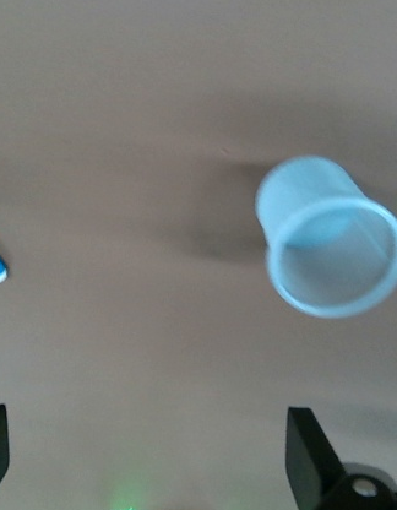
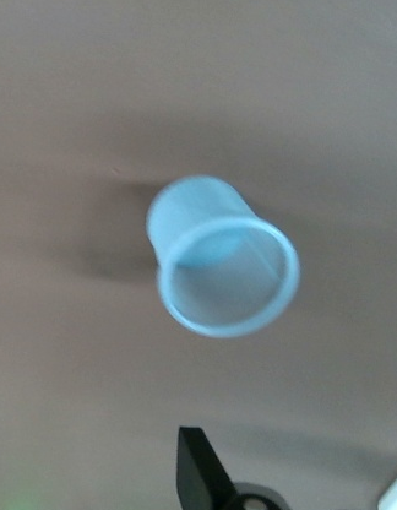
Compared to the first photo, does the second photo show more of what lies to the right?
Yes

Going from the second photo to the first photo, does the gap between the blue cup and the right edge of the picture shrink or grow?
Shrink

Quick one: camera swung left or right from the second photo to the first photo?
Left

